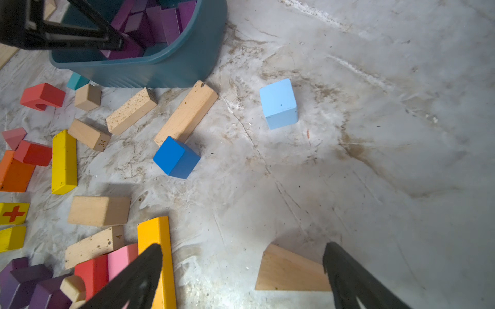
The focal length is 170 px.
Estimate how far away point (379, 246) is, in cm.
13.3
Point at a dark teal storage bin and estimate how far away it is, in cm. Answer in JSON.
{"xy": [183, 63], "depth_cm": 18.5}
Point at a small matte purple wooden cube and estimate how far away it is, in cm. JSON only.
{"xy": [49, 297], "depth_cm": 18.3}
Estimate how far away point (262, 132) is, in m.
0.185
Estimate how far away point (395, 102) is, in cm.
15.3
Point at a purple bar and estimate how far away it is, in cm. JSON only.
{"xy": [138, 29], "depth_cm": 24.7}
